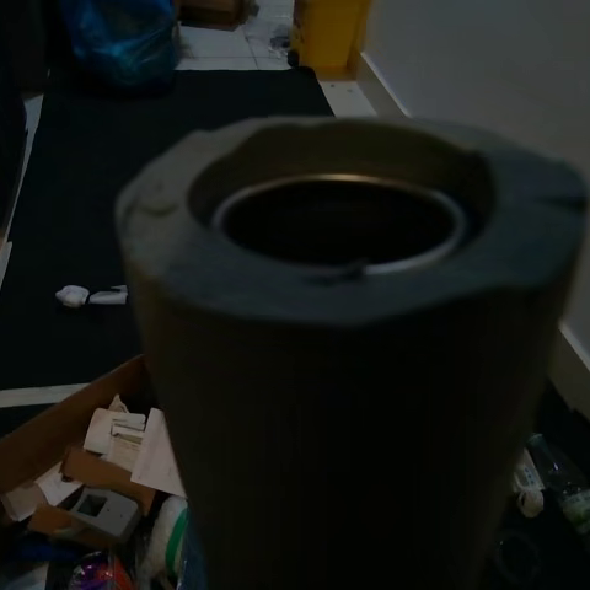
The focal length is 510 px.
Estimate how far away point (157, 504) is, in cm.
56.0
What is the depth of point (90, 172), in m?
1.10
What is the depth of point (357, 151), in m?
0.08
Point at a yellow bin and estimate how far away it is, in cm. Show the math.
Location: (328, 25)
Edge pixels: (293, 31), (361, 39)
Apparent size = sqrt((361 - 293)**2 + (39 - 31)**2) = 68 px
Physical size ~ 20.2 cm
Distance from the camera = focal length * physical size / apparent size = 510 * 20.2 / 68 = 151.5 cm
